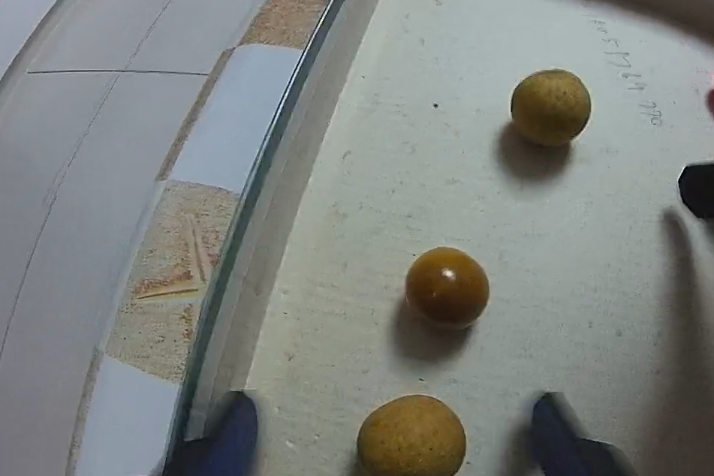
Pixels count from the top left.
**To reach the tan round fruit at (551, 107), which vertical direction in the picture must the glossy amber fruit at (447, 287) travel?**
up

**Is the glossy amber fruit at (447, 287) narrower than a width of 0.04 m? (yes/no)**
yes

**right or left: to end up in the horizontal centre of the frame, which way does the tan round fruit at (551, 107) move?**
left

